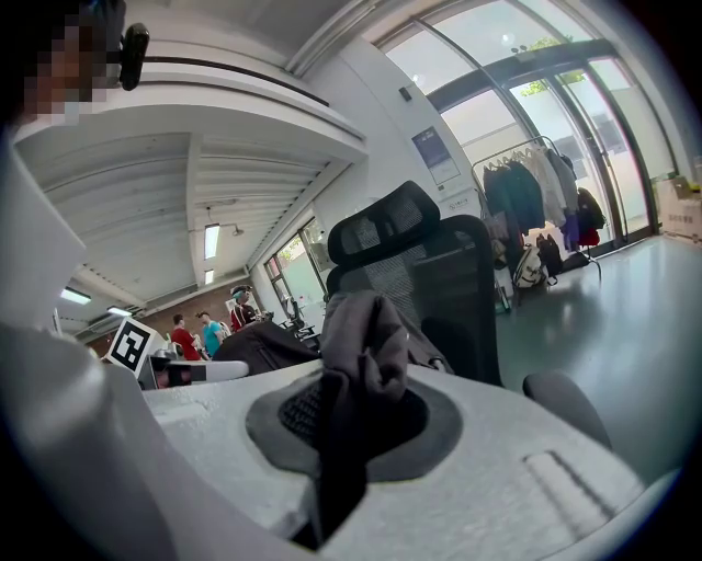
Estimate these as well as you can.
pixel (446, 333) depth - 0.39 meters
excess range of pixel (259, 192) relative to pixel (385, 241) - 1.67 meters
measured depth of pixel (405, 185) - 0.42 meters
lens-to-pixel (213, 295) distance - 4.07 meters
pixel (354, 192) depth beyond pixel (308, 147) - 0.79 meters
est. distance pixel (213, 295) to pixel (446, 333) - 5.85 meters
